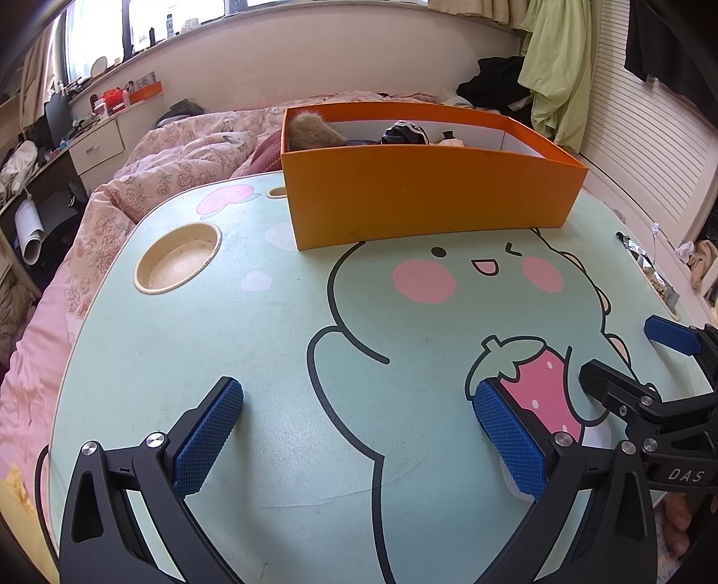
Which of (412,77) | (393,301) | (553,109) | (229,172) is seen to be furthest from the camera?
(412,77)

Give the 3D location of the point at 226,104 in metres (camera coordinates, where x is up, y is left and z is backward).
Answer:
(0.970, 0.644, -1.000)

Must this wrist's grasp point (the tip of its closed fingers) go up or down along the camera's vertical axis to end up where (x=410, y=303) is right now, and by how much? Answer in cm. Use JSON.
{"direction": "up", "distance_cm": 3.4}

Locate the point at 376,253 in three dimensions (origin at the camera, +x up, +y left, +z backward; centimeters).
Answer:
(3.0, -1.3, -17.2)

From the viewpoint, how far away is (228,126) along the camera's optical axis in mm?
650

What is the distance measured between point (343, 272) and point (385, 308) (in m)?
0.034

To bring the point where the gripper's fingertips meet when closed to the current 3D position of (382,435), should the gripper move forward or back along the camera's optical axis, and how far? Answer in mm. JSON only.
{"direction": "back", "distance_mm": 27}

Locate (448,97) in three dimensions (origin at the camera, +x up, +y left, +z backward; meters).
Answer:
(0.974, -0.440, -1.005)

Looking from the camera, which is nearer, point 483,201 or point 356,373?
point 356,373

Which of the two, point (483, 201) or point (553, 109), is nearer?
point (483, 201)

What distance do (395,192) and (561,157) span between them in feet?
0.600

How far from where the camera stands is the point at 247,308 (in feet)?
0.473

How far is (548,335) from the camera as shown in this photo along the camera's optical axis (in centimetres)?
13.2

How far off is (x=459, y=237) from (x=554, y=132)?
3.499 feet

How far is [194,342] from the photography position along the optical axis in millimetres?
129

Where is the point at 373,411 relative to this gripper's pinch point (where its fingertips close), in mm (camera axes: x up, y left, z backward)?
(-12, -7, 21)

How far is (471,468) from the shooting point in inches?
3.61

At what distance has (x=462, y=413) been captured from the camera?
0.108m

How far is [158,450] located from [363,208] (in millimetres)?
154

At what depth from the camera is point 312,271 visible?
0.531ft

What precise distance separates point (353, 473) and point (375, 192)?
14.1cm

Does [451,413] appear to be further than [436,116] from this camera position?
No

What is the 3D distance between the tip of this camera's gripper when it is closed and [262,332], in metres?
0.051

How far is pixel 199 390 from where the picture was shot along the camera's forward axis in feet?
0.369

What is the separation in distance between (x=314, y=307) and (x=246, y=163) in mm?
494

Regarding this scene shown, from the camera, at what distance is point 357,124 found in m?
0.216

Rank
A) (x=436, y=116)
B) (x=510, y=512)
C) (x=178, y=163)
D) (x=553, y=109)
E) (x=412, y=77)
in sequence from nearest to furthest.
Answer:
(x=510, y=512) → (x=436, y=116) → (x=178, y=163) → (x=553, y=109) → (x=412, y=77)
